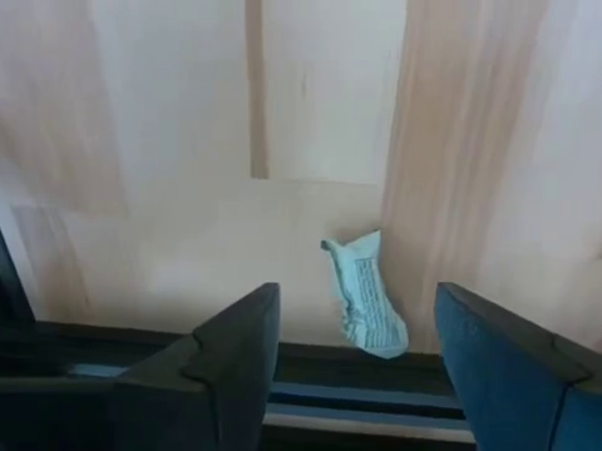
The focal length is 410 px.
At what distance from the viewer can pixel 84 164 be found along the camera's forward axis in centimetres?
14.4

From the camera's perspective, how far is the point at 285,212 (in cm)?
14.3

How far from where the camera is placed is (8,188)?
0.153 meters

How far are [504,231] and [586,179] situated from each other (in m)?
0.029

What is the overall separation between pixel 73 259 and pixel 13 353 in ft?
0.149

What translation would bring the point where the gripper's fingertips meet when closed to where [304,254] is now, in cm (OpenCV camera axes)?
(-1.4, -0.8, 4.2)

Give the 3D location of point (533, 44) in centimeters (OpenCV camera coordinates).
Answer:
(6.4, -5.0, 10.8)

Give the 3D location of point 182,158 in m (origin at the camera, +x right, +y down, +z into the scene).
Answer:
(-0.039, -0.022, 0.138)

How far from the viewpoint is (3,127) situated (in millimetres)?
142

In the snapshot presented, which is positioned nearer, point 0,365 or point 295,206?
point 295,206

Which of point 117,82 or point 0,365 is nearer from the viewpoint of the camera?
point 117,82

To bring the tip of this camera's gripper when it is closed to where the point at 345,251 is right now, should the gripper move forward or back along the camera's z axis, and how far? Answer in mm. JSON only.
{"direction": "forward", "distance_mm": 33}

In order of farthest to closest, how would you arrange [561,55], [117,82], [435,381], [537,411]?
1. [435,381]
2. [117,82]
3. [561,55]
4. [537,411]

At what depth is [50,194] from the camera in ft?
0.499

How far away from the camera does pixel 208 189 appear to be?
143 millimetres

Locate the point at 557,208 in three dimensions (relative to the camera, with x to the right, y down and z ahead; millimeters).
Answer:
(84, -6, 130)

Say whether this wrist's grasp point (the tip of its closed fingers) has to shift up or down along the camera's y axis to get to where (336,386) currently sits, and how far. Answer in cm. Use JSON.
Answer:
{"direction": "down", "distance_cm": 4.5}

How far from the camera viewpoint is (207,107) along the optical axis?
5.07 inches

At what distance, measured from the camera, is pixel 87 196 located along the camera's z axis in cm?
15.0

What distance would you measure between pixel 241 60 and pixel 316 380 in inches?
4.76

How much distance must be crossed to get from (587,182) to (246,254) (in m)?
0.118

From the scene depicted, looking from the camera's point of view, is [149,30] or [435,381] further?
[435,381]

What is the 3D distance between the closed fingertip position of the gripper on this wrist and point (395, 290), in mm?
50

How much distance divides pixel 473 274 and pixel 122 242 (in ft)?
0.433

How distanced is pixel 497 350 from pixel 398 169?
7.0cm

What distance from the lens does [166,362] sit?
0.212 ft

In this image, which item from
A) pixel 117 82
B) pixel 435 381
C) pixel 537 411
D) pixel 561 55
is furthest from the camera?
pixel 435 381
